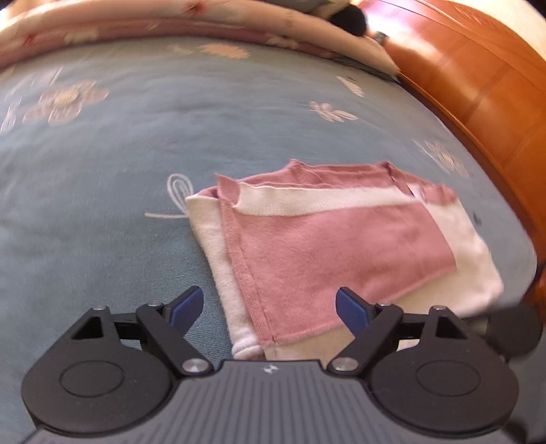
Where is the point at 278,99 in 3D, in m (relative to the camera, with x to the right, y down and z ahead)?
(0.017, -0.256, 0.454)

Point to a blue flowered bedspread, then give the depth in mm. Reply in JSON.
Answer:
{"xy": [119, 164], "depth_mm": 251}

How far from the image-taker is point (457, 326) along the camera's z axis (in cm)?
6.9

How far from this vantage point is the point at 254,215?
9.66 inches

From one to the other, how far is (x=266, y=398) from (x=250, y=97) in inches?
18.75

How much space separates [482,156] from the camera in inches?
27.64

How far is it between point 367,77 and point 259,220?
962 millimetres

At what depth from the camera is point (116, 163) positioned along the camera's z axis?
250 millimetres

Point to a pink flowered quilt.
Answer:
(135, 23)

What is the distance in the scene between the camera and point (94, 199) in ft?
0.710

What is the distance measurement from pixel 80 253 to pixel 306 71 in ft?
2.359

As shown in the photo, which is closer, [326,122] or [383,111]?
[326,122]

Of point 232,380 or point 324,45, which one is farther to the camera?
point 324,45

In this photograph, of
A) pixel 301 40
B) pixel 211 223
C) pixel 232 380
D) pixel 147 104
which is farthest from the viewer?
pixel 301 40

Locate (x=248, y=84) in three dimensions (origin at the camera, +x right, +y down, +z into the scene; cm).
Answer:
(-4.5, -30.1, 46.4)

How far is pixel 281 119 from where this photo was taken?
0.408 m

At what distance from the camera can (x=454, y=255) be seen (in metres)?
0.316

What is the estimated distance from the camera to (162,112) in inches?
12.99

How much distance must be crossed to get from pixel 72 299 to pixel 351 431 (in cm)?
21.9
